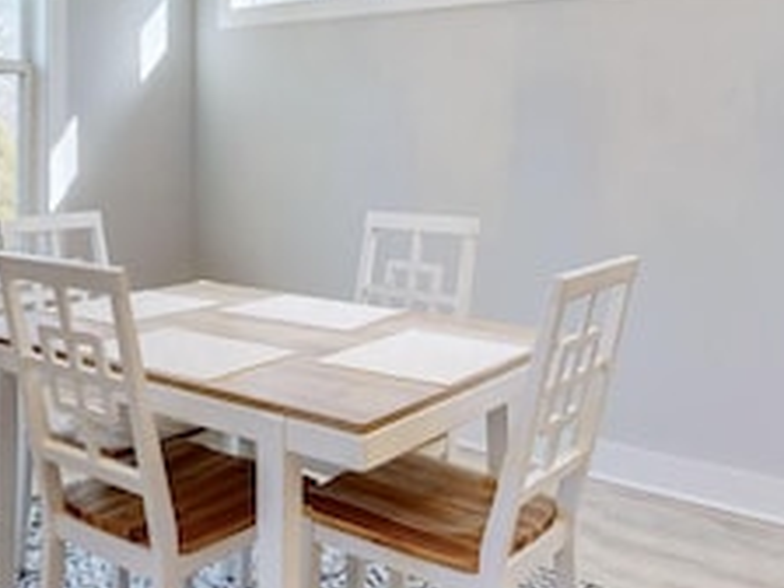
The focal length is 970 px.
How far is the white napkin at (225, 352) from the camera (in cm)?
211.5
